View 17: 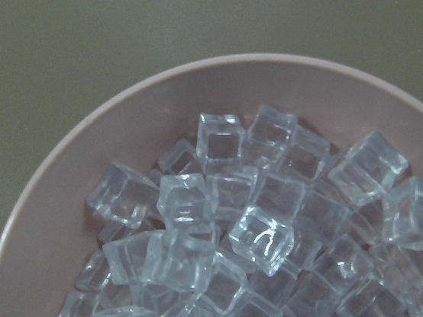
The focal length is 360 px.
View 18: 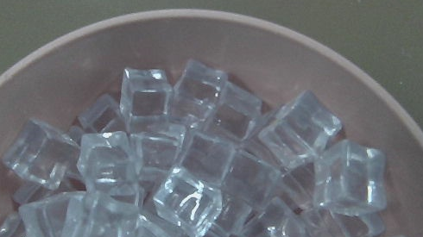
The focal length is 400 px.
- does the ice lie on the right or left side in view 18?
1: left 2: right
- 1
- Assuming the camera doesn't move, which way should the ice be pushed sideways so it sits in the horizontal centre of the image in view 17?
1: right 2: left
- 1
